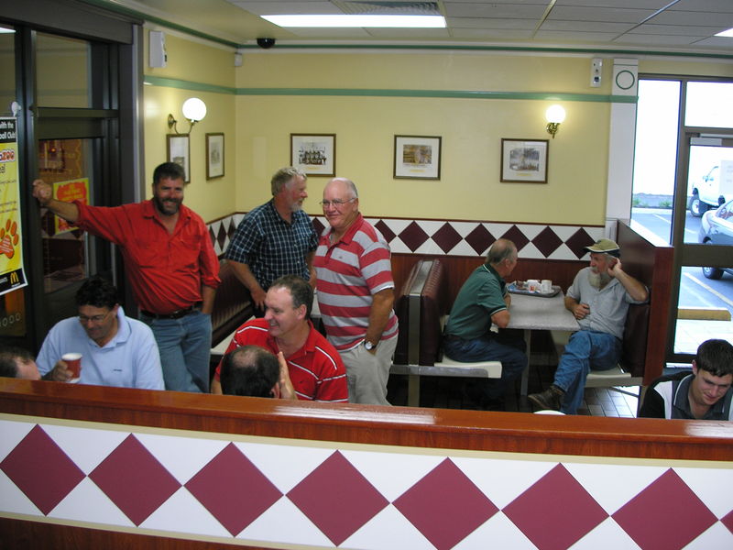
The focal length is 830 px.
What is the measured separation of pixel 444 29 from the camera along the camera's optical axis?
21.2 ft

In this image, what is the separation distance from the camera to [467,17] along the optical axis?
18.5ft

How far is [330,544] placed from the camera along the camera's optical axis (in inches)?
99.3

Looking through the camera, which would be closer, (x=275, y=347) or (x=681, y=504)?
(x=681, y=504)

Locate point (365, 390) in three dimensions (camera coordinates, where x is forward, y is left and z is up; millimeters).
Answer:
(4430, 7, -614)

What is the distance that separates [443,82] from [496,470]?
5.56 metres

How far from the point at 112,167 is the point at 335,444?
362 centimetres

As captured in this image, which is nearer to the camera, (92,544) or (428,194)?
(92,544)

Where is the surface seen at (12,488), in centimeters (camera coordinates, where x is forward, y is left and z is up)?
(269, 115, -69)

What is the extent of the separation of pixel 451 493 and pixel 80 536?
1210 mm

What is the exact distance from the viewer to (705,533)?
7.87 ft

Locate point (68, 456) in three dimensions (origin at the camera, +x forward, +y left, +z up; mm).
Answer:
(2621, 942, -575)

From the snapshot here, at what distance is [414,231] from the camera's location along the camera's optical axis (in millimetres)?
7672

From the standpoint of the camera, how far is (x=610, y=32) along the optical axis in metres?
6.25

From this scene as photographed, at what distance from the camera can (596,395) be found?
6.62 m

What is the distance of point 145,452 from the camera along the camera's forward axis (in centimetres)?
256

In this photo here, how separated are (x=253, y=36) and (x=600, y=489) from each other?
19.0 ft

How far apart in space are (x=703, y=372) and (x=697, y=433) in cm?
122

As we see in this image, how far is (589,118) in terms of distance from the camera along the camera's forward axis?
742 cm

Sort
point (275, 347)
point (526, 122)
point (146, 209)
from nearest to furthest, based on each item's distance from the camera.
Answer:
1. point (275, 347)
2. point (146, 209)
3. point (526, 122)

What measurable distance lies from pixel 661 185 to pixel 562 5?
308 centimetres

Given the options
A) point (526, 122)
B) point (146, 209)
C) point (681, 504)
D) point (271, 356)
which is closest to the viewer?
point (681, 504)
